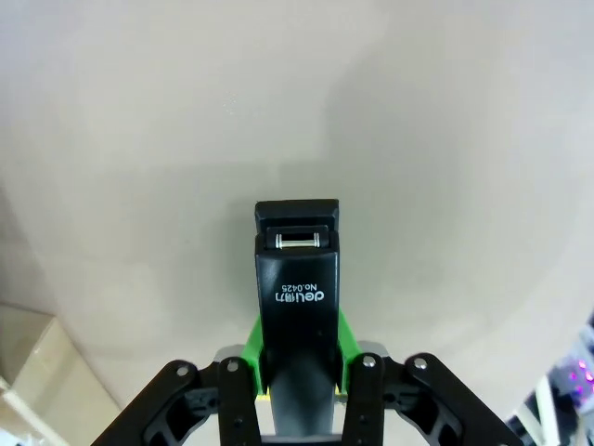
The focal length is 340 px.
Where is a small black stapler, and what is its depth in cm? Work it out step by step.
Position in the image: (297, 280)
Edge pixels: (258, 319), (338, 316)
Size in the image = √((338 − 258)² + (319 − 316)²) = 80 px
True size ≈ 2.8 cm
Distance from the camera = focal length × true size ÷ size in the image = 340 × 2.8 ÷ 80 = 11.9 cm
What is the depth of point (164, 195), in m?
0.17
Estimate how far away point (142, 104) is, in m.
0.14
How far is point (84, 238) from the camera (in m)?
0.18
